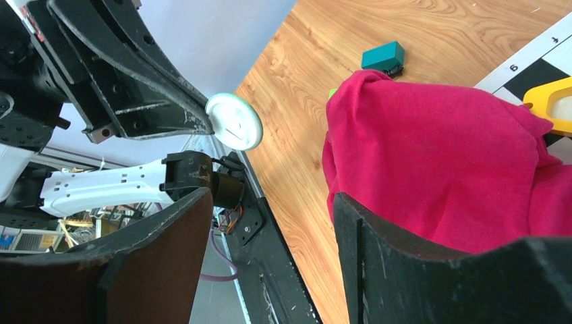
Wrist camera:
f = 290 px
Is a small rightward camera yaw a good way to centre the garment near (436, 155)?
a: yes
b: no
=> a
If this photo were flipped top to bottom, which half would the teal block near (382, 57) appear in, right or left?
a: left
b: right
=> b
